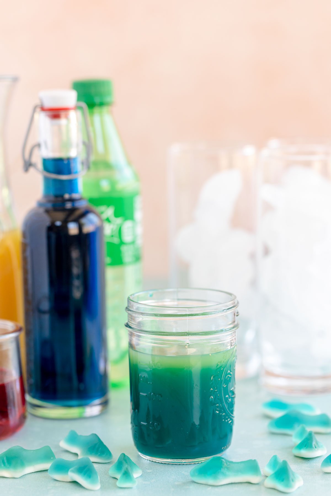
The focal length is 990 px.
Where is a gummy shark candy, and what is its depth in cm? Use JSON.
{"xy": [226, 471], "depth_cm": 58.9}
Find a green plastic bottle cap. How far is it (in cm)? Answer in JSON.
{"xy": [94, 91], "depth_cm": 72.7}
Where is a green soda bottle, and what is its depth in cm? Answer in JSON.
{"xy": [114, 213], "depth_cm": 72.8}
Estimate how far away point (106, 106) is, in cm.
73.8
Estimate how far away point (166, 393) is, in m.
0.60
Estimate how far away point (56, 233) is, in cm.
66.8
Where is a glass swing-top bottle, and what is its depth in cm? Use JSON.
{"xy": [64, 273], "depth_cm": 67.4}
